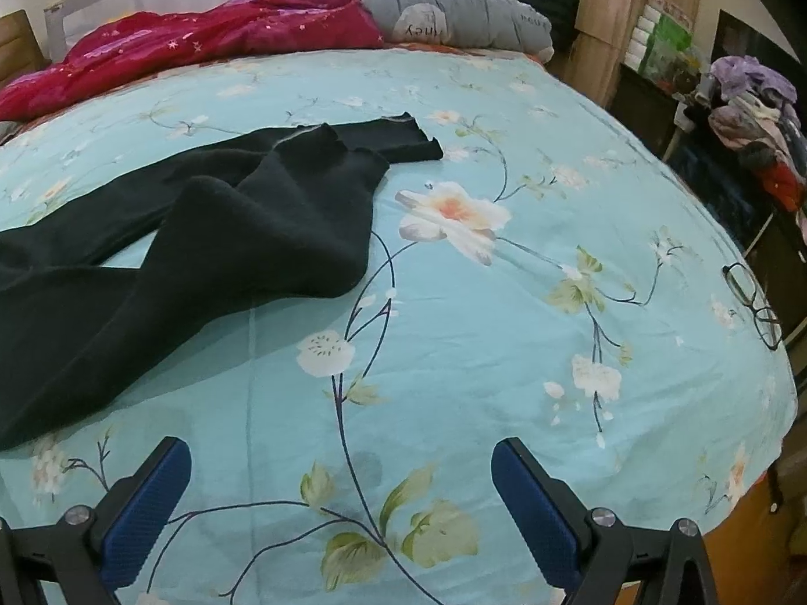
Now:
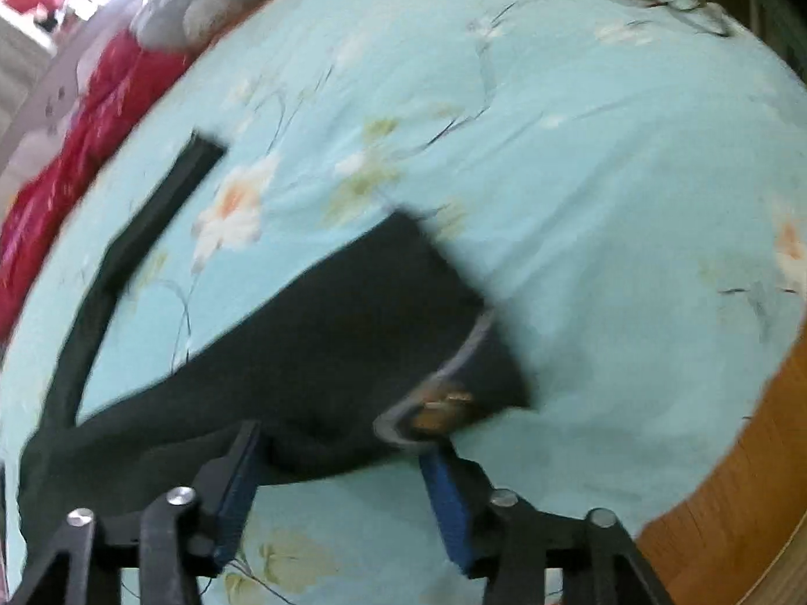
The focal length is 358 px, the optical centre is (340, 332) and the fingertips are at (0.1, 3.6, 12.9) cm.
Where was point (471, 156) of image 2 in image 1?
[638, 328]
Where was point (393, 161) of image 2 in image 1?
[599, 294]
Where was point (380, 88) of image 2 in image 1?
[591, 232]
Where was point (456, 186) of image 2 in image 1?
[628, 339]
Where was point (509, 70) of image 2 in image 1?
[667, 291]
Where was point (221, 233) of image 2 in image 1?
[444, 228]
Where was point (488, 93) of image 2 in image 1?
[652, 296]
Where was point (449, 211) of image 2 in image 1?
[623, 351]
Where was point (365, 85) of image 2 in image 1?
[581, 220]
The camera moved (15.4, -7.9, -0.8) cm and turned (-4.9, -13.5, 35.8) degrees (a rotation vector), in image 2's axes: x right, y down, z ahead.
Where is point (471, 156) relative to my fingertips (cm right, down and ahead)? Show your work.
Match in image 1: (638, 328)
Lens distortion: too large to triangulate
Depth by eye: about 15.0 cm
Right of the camera: about 6.3 cm
Down from the camera: about -8.6 cm
Offset = (right, down, depth) - fingertips = (6.3, -8.6, 15.0) - (0.1, 3.6, 12.9) = (6.2, -12.2, 2.1) cm
Is that point where the fingertips would close? no
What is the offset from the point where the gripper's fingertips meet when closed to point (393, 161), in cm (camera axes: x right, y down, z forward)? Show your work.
Match in image 1: (599, 294)
Lens distortion: too large to triangulate
Depth by eye: about 17.7 cm
Right of the camera: about 2.9 cm
Down from the camera: about -9.3 cm
Offset = (right, down, depth) - fingertips = (2.9, -9.3, 17.7) - (0.1, 3.6, 12.9) = (2.8, -12.9, 4.8) cm
Is that point where the fingertips would close? no
